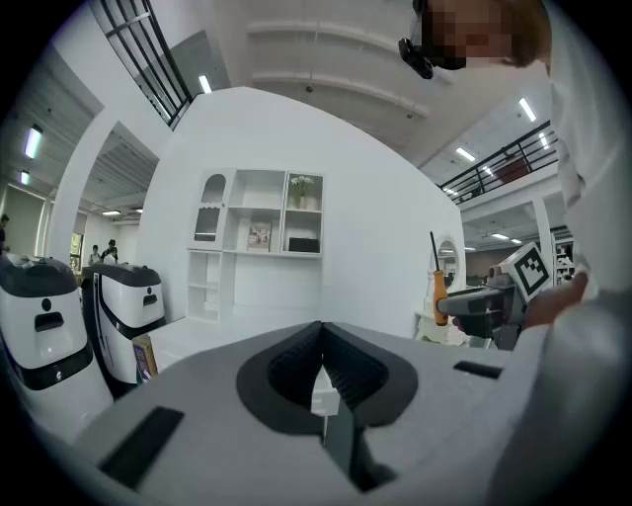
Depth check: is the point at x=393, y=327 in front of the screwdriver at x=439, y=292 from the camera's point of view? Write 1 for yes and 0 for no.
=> 0
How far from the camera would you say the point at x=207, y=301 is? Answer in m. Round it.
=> roughly 1.05 m
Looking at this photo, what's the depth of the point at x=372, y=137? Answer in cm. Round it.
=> roughly 151 cm
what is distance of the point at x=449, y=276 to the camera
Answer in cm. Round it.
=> roughly 144 cm
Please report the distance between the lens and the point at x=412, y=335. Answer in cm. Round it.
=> roughly 127 cm
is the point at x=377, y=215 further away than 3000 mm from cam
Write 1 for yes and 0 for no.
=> 0
